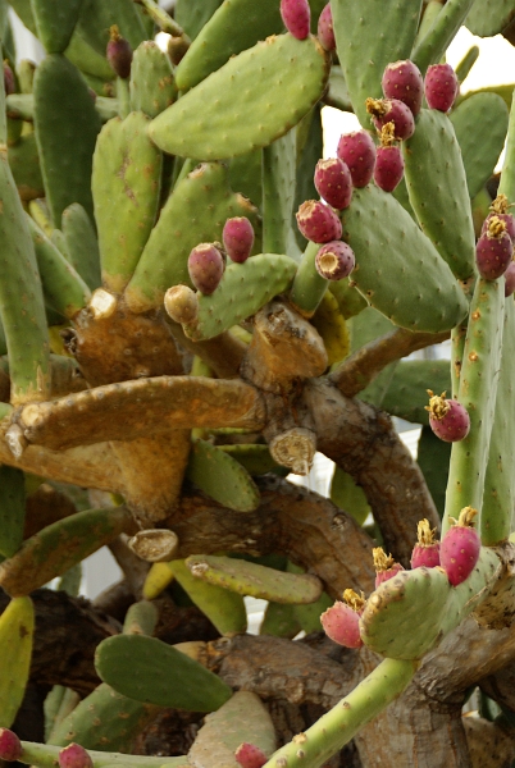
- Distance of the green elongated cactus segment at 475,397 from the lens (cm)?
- Roughly 149.9cm from the viewpoint.
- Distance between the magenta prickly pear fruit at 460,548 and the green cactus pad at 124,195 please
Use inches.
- roughly 28.8in
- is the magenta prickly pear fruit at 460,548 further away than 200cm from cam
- no
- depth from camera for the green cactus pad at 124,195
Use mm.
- It's 1843mm away.
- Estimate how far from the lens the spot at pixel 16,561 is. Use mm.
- Its depth is about 2015mm.
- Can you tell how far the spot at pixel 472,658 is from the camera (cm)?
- It's 179.2cm away.
